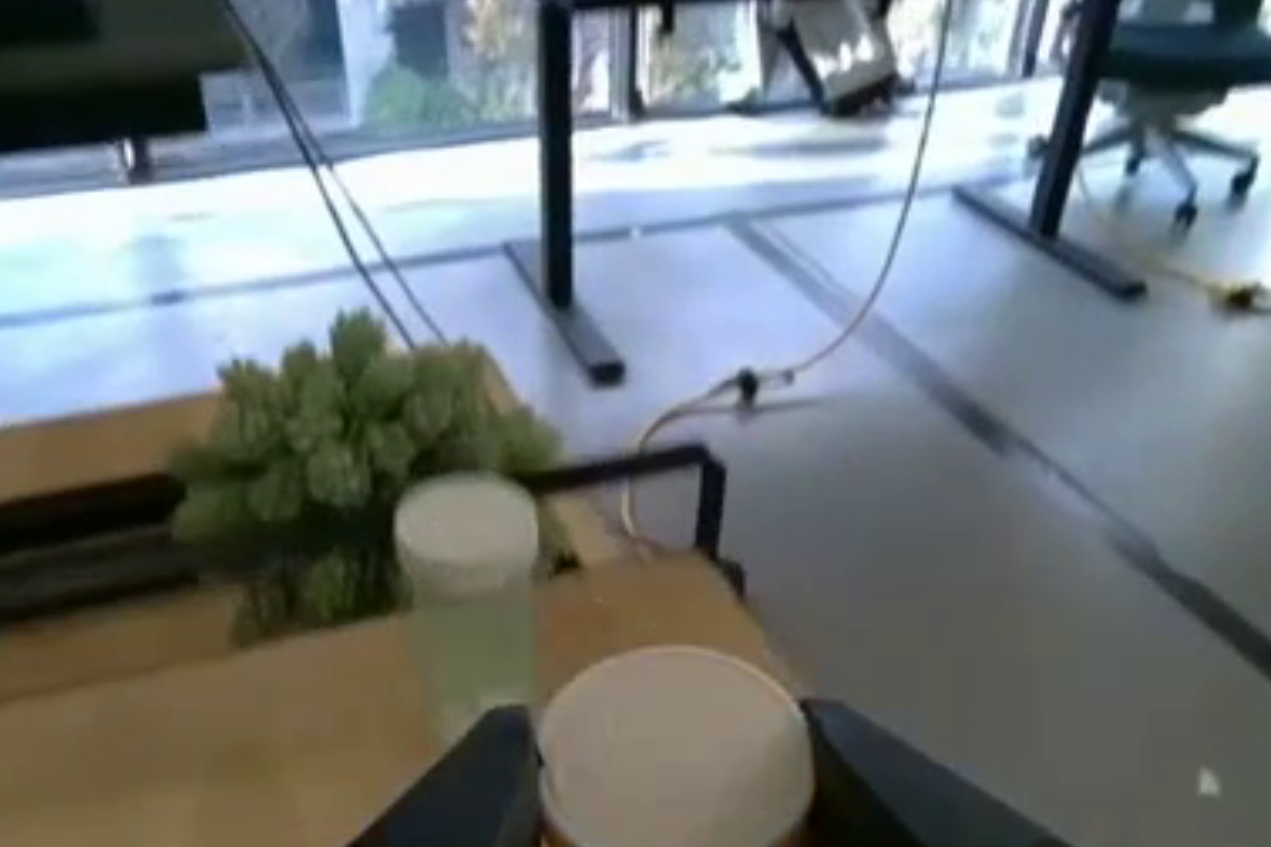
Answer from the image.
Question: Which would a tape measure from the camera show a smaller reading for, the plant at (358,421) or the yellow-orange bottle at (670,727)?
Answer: the yellow-orange bottle

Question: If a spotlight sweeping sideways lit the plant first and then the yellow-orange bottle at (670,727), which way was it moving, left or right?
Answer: right

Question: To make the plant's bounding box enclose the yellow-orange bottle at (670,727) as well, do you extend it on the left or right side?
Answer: right

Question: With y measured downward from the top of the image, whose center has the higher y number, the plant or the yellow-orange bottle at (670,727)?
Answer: the yellow-orange bottle

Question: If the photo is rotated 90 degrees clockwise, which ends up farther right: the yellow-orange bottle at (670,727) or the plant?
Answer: the plant

